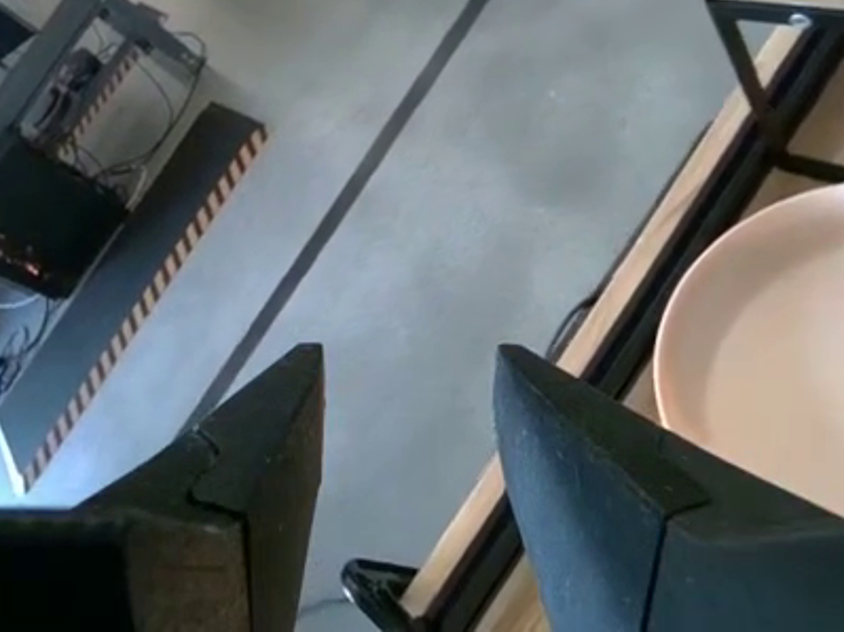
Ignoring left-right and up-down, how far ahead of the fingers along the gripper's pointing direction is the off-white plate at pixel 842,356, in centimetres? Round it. 19 cm
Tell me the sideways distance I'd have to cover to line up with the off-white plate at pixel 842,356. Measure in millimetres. 220 mm to the right
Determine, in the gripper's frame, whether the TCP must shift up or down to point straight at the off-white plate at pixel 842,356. down
